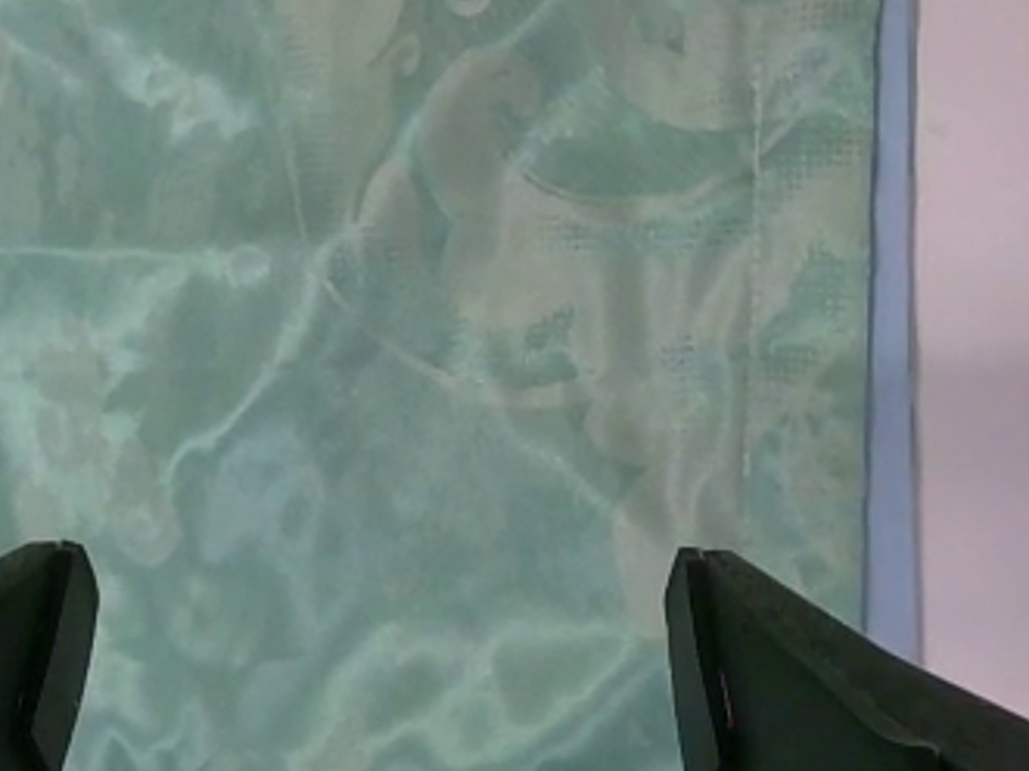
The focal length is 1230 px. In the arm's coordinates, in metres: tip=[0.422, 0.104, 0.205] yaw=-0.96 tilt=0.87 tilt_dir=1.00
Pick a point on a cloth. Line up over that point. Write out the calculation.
Cloth: at (259, 138)
Where the gripper would land: (696, 439)
Error right in the picture ≈ -0.124 m
Error up in the picture ≈ 0.082 m
Picture right, in the arm's axes = (cos(yaw), sin(yaw)) = (cos(-0.96), sin(-0.96)) = (0.574, -0.819)
Picture up, in the arm's axes = (-sin(yaw), cos(yaw)) = (0.819, 0.574)
Move = error right × picture right + error up × picture up = -0.124 × (0.574, -0.819) + 0.082 × (0.819, 0.574) = (-0.004, 0.149) m
New position = tip + move = (0.422, 0.104) + (-0.004, 0.149) = (0.418, 0.253) m
Distance to move = √((-0.004)² + 0.149²) = 0.149 m
Already lined up (within 0.02 m)? 0.149 ≥ 0.02, so no
